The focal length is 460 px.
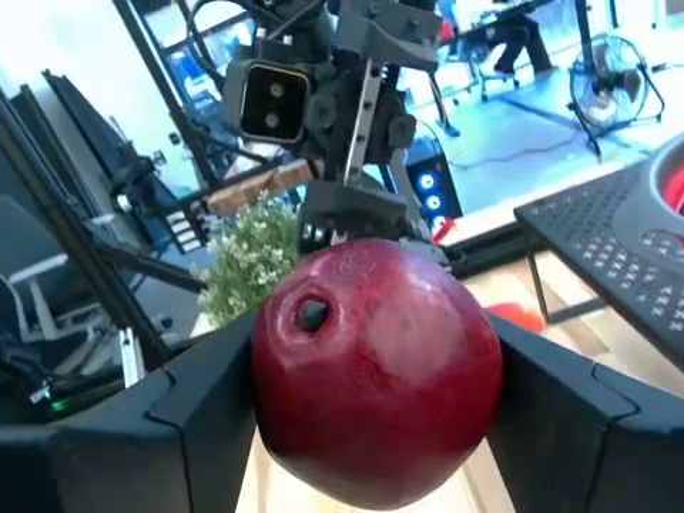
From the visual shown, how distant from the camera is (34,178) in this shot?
1.789 ft

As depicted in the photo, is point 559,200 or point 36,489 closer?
point 36,489

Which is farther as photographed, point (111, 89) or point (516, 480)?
point (111, 89)

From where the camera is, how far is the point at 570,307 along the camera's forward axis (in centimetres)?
51.3

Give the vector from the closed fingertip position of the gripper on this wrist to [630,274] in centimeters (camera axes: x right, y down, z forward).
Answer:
(19.0, -0.6, 21.1)

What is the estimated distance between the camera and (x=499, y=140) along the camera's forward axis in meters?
3.534

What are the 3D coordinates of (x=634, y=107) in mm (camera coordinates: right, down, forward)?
(1767, -899, 2822)

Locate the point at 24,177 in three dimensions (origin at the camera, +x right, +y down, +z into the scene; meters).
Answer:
(-0.383, -0.095, 0.542)

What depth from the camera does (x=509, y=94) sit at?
414.2 cm

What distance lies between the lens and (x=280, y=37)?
32.5 centimetres

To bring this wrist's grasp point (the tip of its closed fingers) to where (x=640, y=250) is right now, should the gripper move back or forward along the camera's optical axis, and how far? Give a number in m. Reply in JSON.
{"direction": "forward", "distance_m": 0.104}

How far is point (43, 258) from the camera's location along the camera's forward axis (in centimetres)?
211.1

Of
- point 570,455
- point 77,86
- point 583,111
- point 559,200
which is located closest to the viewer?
point 570,455

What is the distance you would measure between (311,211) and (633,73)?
10.493 ft

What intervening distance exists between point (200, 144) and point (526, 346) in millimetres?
2044

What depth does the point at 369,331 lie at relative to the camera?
75 millimetres

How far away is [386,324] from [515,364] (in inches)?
0.99

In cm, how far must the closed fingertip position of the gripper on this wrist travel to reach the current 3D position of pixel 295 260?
38.6

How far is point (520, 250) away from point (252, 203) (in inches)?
46.28

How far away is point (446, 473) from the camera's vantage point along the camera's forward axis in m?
0.080

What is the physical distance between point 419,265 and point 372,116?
22.0cm

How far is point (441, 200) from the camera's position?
237.3cm

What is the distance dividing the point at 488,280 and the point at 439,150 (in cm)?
181.8

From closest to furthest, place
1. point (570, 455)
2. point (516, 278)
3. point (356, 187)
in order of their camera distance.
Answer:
point (570, 455)
point (356, 187)
point (516, 278)

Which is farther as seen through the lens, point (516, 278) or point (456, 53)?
point (456, 53)

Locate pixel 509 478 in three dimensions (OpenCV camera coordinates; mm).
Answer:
(31, 41, 85)

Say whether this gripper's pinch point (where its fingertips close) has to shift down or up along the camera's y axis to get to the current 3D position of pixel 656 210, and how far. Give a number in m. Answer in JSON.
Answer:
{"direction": "up", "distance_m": 0.040}
